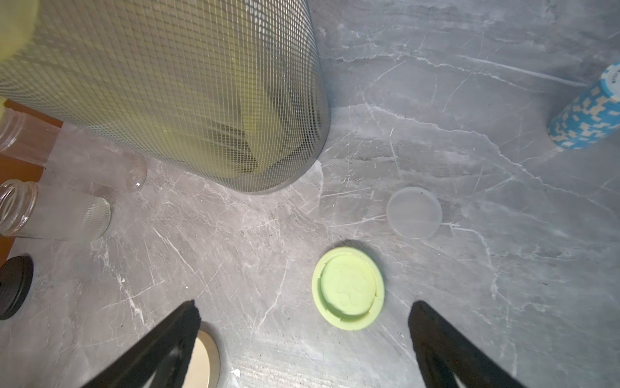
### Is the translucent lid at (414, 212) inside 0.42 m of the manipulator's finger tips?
yes

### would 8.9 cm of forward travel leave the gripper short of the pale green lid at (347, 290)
yes

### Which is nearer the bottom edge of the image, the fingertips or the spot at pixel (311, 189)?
The fingertips are nearer the bottom of the image than the spot at pixel (311, 189).

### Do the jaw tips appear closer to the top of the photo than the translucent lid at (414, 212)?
No.

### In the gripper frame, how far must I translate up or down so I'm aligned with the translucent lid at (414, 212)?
The gripper should go 0.040 m down.

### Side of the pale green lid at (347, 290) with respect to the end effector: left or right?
Right, no doubt.

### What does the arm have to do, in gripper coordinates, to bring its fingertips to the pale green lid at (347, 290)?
Go 0.049 m right, 0.119 m down and 0.113 m forward.

